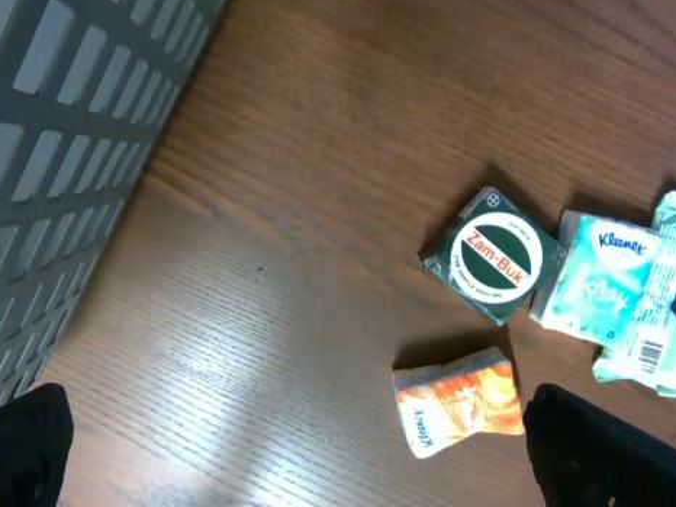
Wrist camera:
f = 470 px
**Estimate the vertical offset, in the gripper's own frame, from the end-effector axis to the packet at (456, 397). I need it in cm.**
13.8 down

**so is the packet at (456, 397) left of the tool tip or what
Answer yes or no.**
No

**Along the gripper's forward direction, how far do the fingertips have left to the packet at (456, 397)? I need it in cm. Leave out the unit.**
14.8

